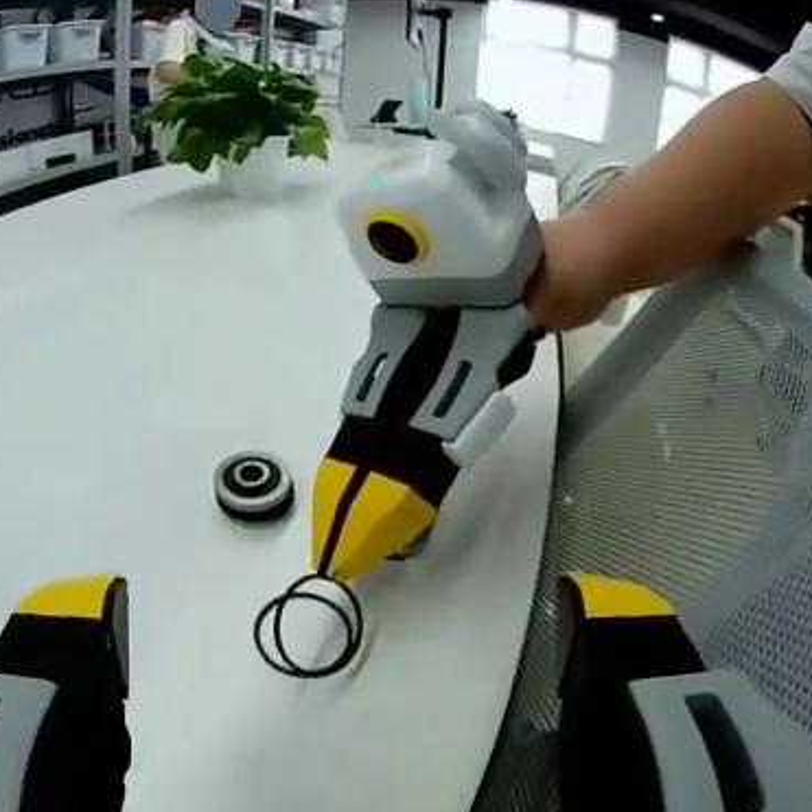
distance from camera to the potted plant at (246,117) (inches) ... 28.8
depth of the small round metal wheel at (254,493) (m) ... 0.230
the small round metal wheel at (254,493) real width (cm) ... 4.1
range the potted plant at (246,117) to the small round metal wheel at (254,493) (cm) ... 74.3
